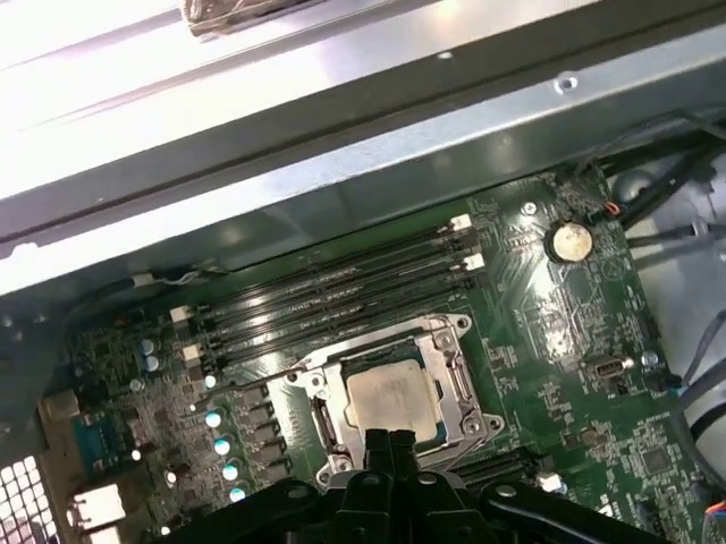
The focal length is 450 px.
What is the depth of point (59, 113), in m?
0.269
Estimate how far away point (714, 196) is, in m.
0.248
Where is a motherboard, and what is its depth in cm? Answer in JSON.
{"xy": [480, 322], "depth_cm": 23.7}
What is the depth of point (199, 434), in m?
0.239
